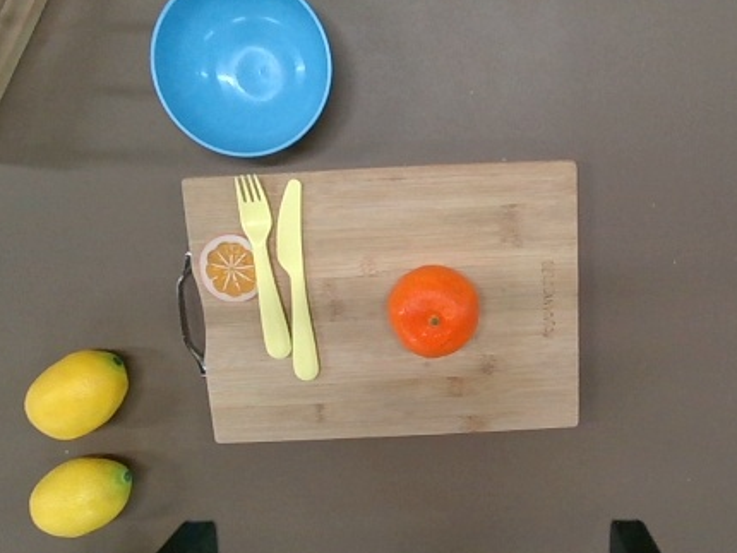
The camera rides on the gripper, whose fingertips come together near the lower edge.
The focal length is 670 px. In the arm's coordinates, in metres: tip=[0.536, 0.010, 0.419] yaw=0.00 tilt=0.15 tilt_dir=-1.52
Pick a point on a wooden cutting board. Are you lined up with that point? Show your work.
Wooden cutting board: pixel (496, 221)
Where the gripper would land: (442, 243)
Error right in the picture ≈ 0.046 m
Error up in the picture ≈ 0.018 m
Picture right, in the arm's axes = (cos(yaw), sin(yaw)) = (cos(0.00), sin(0.00)) = (1.000, 0.000)
Picture up, in the arm's axes = (-sin(yaw), cos(yaw)) = (0.000, 1.000)
Move = error right × picture right + error up × picture up = 0.046 × (1.000, 0.000) + 0.018 × (0.000, 1.000) = (0.046, 0.018) m
New position = tip + move = (0.536, 0.010) + (0.046, 0.018) = (0.582, 0.028) m
Length of the move = √(0.046² + 0.018²) = 0.049 m
Lined up (within 0.02 m)? 0.049 ≥ 0.02, so no
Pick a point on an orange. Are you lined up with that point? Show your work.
Orange: pixel (431, 302)
Where the gripper would land: (442, 243)
Error right in the picture ≈ -0.009 m
Error up in the picture ≈ -0.037 m
Picture right, in the arm's axes = (cos(yaw), sin(yaw)) = (cos(0.00), sin(0.00)) = (1.000, 0.000)
Picture up, in the arm's axes = (-sin(yaw), cos(yaw)) = (0.000, 1.000)
Move = error right × picture right + error up × picture up = -0.009 × (1.000, 0.000) + (-0.037) × (0.000, 1.000) = (-0.009, -0.037) m
New position = tip + move = (0.536, 0.010) + (-0.009, -0.037) = (0.527, -0.027) m
Length of the move = √((-0.009)² + (-0.037)²) = 0.038 m
Lined up (within 0.02 m)? 0.038 ≥ 0.02, so no
